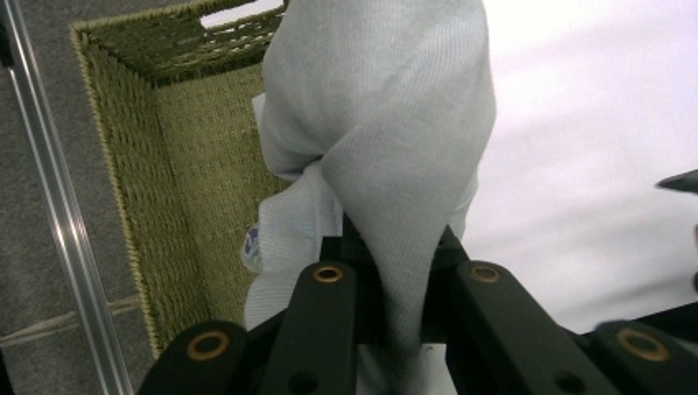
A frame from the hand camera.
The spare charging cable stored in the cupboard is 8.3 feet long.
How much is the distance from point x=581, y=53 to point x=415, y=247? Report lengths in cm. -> 44.8 cm
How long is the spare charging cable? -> 8.3 feet
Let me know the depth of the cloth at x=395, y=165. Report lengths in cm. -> 7.9 cm
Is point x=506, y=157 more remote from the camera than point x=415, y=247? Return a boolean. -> true
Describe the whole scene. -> A black gripper is holding a pale grey piece of ribbed fabric in the middle of the view. Behind it on the left is a greenish woven basket, with a white surface on the right. Grey carpet and a shiny metal bar are visible along the left side.
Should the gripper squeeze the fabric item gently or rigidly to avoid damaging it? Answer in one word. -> Gently
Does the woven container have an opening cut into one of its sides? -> Yes, it does.
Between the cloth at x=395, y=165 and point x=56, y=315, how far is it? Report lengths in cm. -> 132.3 cm
